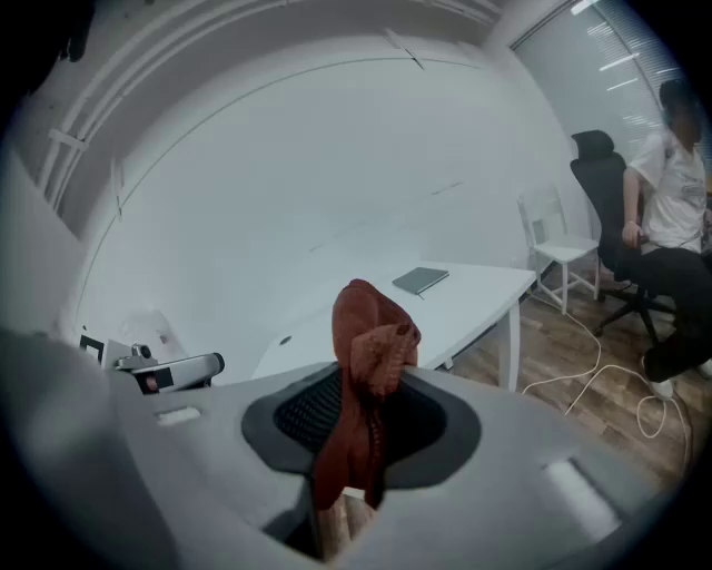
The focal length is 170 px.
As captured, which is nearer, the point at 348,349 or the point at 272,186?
the point at 348,349

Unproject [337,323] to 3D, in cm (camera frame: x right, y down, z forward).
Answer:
(-1.5, 3.0, 12.2)

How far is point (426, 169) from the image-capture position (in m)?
0.86

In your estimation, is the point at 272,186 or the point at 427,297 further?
the point at 272,186

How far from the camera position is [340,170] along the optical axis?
808 mm

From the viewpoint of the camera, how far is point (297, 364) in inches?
20.07

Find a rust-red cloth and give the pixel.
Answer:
(367, 334)

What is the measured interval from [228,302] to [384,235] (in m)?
0.96

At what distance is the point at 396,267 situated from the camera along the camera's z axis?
0.93 m

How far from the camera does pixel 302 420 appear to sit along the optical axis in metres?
0.06

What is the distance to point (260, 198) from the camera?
30.44 inches

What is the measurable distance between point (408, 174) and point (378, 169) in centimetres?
18.1

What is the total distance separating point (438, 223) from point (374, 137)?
0.64 metres

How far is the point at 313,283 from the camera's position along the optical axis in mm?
878

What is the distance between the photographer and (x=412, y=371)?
0.09m

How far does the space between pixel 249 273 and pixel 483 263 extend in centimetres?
147.3

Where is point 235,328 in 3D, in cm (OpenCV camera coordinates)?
(-72.2, 27.2, 85.2)

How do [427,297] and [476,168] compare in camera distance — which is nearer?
[427,297]
